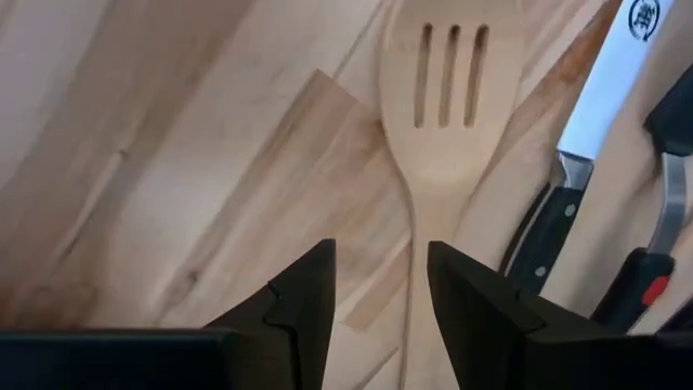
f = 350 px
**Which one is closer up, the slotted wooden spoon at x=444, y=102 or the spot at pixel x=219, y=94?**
the spot at pixel x=219, y=94

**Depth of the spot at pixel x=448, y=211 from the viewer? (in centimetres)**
18.2 cm

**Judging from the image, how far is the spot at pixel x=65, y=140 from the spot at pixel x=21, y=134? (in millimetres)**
13 mm

